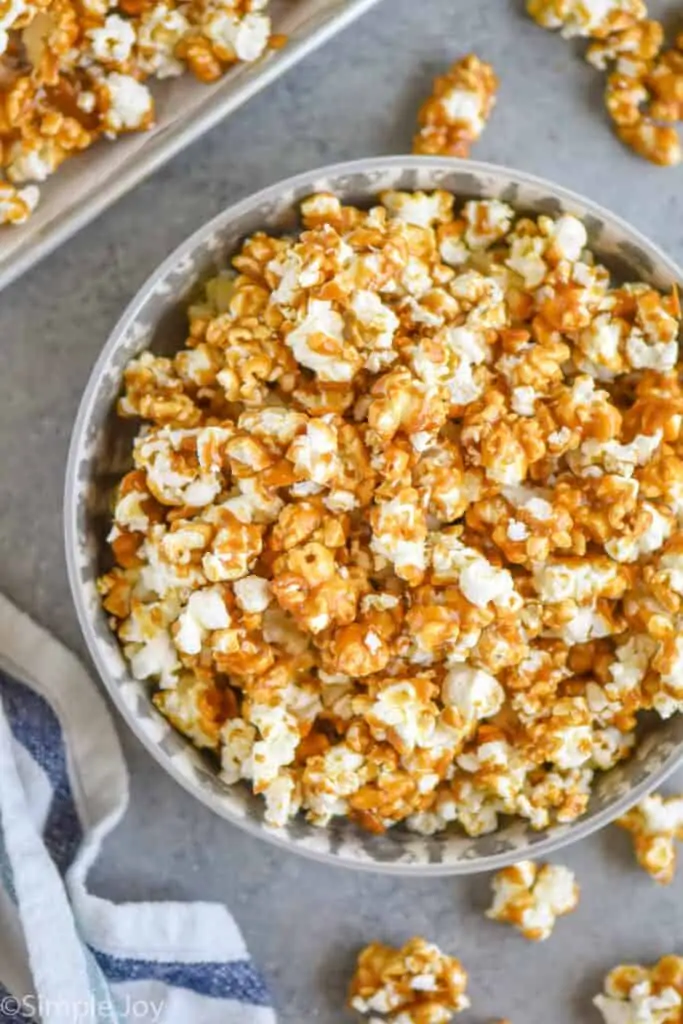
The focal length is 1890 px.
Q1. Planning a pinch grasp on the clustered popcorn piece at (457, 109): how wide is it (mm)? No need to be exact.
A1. 21

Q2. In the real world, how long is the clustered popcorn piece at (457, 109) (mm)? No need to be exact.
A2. 37

